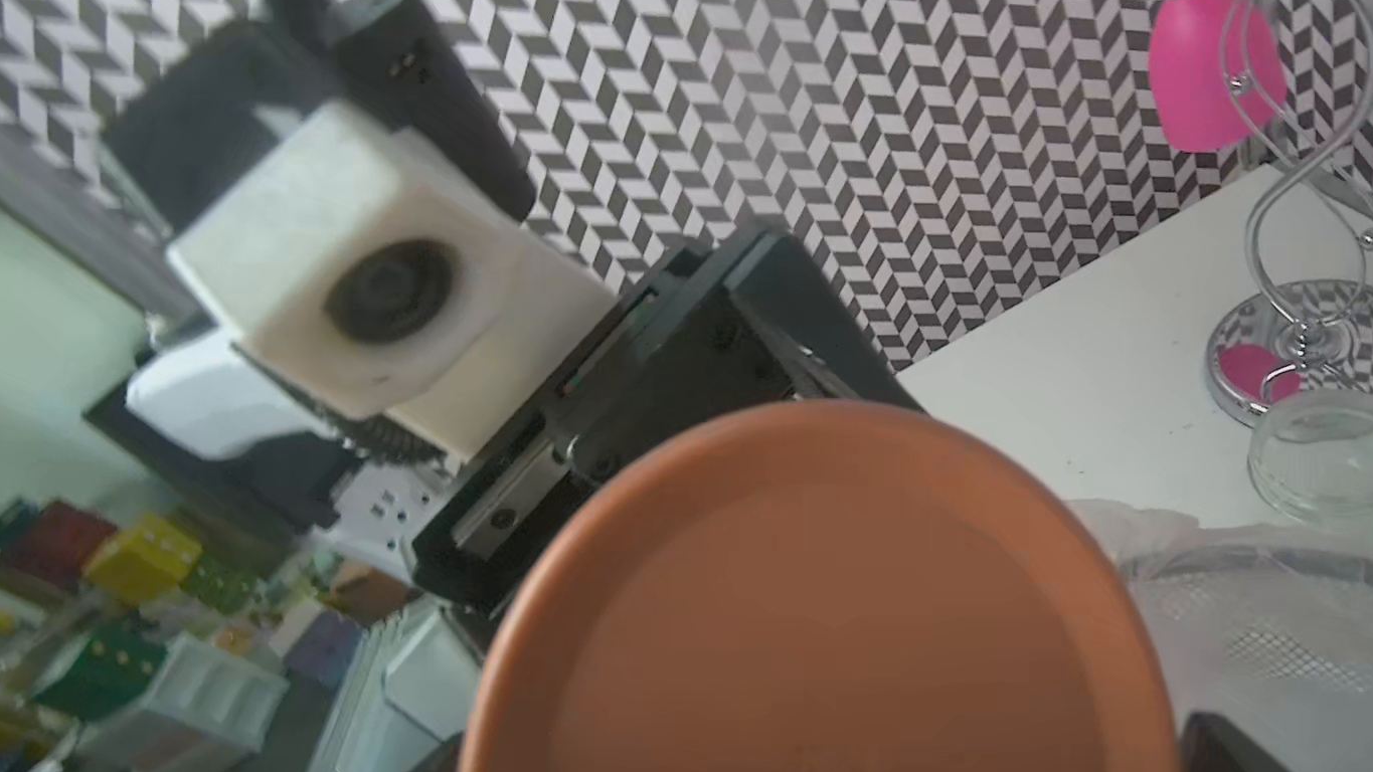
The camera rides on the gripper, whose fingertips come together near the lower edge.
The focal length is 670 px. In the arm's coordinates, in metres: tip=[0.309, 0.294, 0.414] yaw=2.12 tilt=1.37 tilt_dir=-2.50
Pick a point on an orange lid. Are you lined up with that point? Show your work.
Orange lid: pixel (817, 687)
Going straight down, the gripper lands at: (814, 764)
Error right in the image ≈ 0.009 m
Error up in the image ≈ -0.002 m
Image right, in the arm's axes = (cos(yaw), sin(yaw)) = (cos(2.12), sin(2.12)) = (-0.522, 0.853)
Image up, in the arm's axes = (-sin(yaw), cos(yaw)) = (-0.853, -0.522)
Move = error right · image right + error up · image up = 0.009 · (-0.522, 0.853) + (-0.002) · (-0.853, -0.522) = (-0.003, 0.009) m
New position = tip + move = (0.309, 0.294) + (-0.003, 0.009) = (0.306, 0.303) m
Distance to move = √((-0.003)² + 0.009²) = 0.009 m
Lined up (within 0.02 m)? 0.009 < 0.02, so yes
